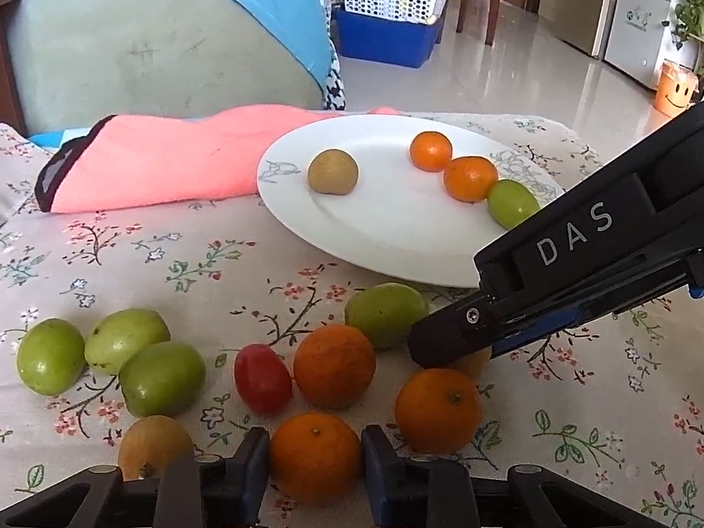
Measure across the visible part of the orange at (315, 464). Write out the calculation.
Real span ≈ 2.8 cm
Endpoints: (315, 412), (315, 505)
Apparent span = 505 - 412 = 93 px
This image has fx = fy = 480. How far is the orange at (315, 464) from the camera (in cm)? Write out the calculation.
Depth = focal length × real span / apparent span = 480 × 2.8 / 93 = 14.5 cm
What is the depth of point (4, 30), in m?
0.340
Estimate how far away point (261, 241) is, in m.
0.266
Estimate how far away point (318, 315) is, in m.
0.223
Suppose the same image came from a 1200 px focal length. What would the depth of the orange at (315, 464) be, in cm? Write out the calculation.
Depth = focal length × real span / apparent span = 1200 × 2.8 / 93 = 36.1 cm
